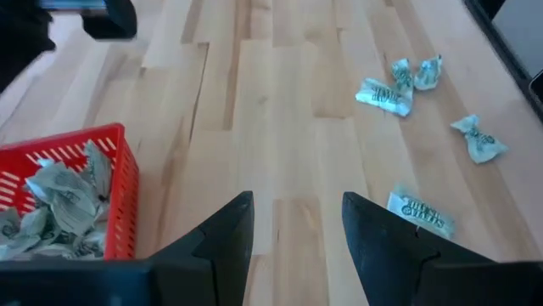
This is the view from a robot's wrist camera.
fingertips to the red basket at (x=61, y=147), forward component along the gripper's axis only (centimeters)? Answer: Something like 13.1 centimeters.
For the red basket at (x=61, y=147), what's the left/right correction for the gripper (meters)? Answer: Looks like 0.198 meters left.
